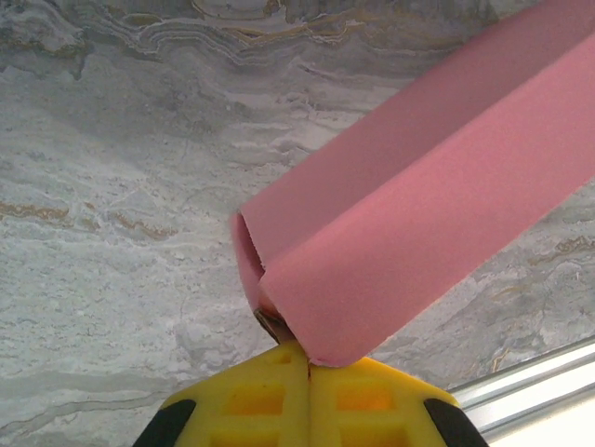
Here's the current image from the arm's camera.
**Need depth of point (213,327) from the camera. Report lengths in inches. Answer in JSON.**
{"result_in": 8.6}

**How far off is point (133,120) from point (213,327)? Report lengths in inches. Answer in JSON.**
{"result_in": 4.9}

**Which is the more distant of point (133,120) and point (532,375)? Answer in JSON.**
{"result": "point (532,375)"}

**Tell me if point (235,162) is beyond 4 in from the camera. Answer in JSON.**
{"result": true}

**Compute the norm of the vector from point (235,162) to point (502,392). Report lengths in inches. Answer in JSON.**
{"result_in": 10.7}

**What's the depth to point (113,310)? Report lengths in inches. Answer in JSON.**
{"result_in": 8.0}

